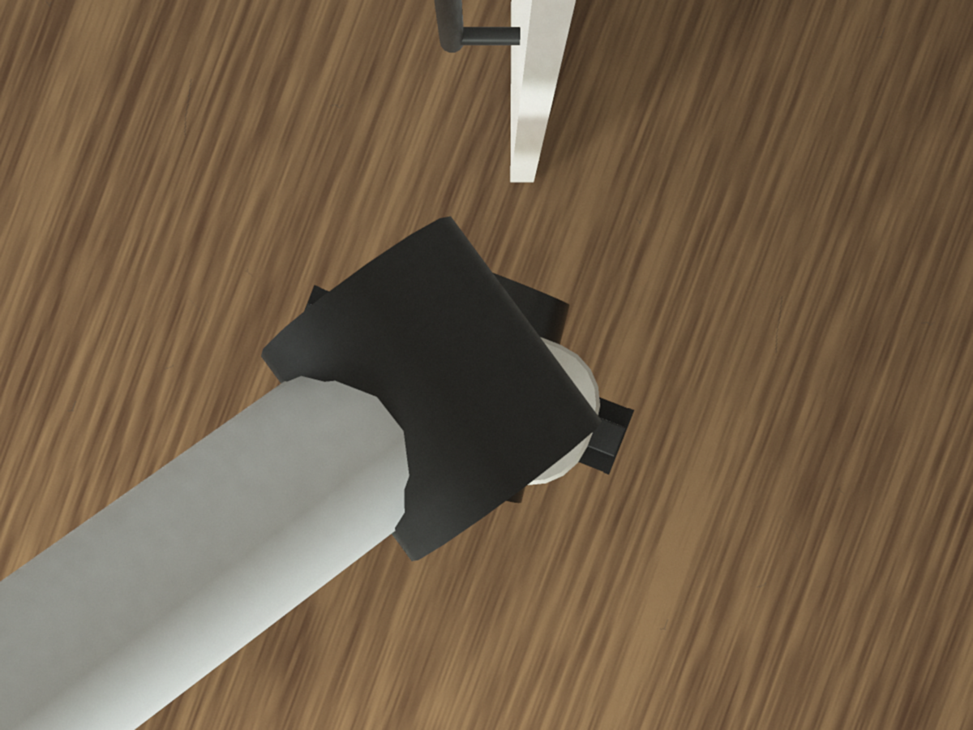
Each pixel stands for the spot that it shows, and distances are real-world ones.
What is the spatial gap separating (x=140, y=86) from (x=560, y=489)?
0.355 metres

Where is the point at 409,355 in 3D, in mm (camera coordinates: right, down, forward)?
(-21, -2, 436)

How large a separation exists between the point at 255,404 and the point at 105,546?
5.9cm

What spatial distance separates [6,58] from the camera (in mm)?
1007

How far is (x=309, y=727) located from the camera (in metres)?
1.002

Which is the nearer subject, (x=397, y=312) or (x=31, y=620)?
(x=31, y=620)

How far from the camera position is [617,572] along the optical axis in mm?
1003

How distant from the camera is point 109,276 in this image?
1.005 meters

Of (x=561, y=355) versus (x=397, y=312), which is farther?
(x=561, y=355)

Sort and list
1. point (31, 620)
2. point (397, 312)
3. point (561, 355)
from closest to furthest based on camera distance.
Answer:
point (31, 620)
point (397, 312)
point (561, 355)

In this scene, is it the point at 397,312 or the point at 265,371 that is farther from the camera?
the point at 265,371

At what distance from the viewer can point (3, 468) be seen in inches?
39.52

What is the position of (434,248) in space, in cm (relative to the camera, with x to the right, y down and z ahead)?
(-1.4, -3.2, 44.7)

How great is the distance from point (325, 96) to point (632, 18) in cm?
19.4

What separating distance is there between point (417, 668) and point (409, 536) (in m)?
0.568

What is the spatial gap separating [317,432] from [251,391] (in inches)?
22.82

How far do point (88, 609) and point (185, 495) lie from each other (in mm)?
38

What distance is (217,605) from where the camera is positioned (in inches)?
16.53

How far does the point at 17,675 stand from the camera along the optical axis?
1.316ft

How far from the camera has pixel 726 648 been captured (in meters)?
1.003

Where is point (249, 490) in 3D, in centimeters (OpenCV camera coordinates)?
(-6.1, 3.2, 42.5)

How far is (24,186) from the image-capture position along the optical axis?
1.006 meters

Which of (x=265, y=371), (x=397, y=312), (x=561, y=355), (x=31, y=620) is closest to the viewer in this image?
(x=31, y=620)
